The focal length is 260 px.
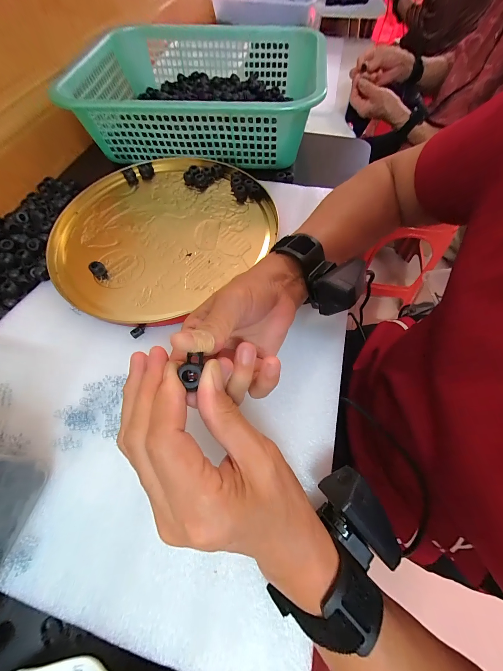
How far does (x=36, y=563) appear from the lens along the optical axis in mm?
202

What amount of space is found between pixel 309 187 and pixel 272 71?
12.56 inches

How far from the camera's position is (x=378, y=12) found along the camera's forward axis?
50.49 inches

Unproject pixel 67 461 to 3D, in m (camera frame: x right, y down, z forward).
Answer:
(-0.162, 0.111, 0.234)

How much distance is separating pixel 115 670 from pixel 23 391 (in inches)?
9.13

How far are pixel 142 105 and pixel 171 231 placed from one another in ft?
0.55

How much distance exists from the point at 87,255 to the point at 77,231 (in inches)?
2.03

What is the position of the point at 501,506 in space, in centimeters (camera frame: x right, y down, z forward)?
(16.0, 10.9, 16.4)

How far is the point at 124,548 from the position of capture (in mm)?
206

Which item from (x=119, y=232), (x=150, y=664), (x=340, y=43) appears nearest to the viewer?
(x=150, y=664)

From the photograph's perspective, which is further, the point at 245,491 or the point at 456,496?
the point at 456,496

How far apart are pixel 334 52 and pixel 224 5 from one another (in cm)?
39.6

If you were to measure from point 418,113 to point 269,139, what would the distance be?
492 millimetres

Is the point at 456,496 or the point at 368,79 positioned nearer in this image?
the point at 456,496

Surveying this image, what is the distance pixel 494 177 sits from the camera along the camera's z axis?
19.7 cm

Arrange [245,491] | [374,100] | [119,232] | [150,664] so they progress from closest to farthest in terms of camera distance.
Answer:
1. [245,491]
2. [150,664]
3. [119,232]
4. [374,100]

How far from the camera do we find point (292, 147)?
39.1 centimetres

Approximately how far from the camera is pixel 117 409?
0.25 metres

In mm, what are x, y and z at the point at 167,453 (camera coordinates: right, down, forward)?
(-39, 55, 123)

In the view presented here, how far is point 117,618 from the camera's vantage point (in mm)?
186

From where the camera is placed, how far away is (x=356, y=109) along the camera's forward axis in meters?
0.68

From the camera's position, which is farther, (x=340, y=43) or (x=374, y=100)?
(x=340, y=43)

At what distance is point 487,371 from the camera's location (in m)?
0.18
